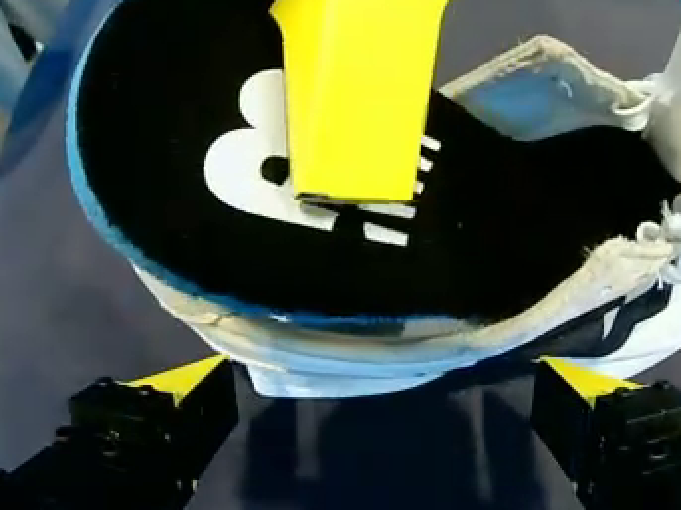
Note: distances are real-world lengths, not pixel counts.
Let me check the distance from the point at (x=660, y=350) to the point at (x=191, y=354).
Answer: roughly 0.215 m
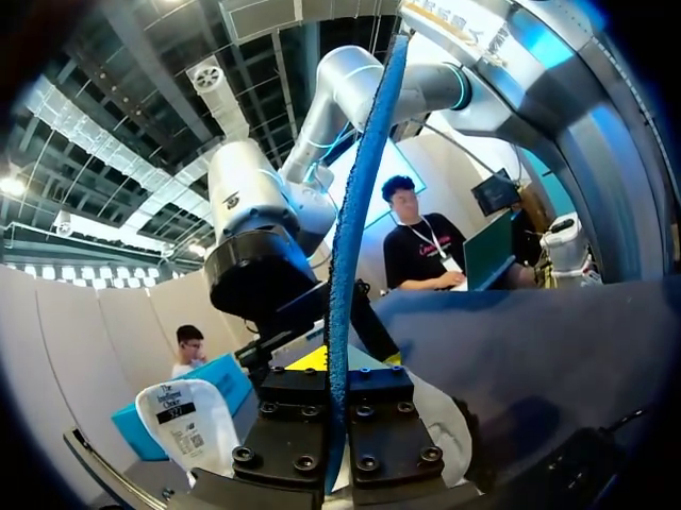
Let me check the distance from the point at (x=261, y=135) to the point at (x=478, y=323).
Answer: roughly 5.654 m
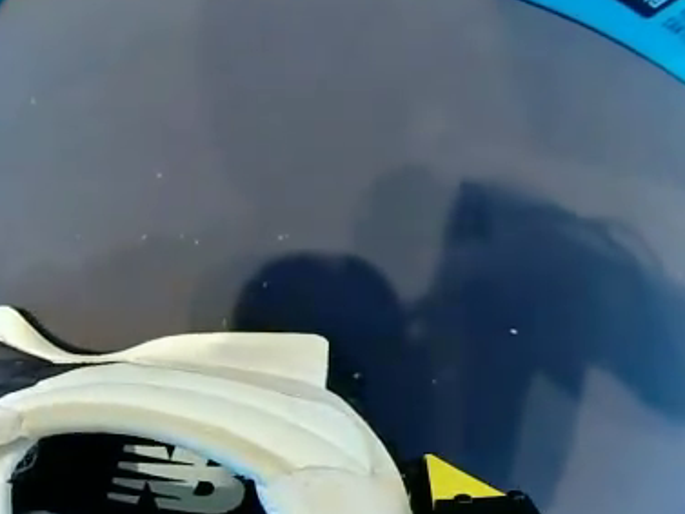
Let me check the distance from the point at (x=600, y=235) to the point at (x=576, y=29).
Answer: roughly 0.183 m
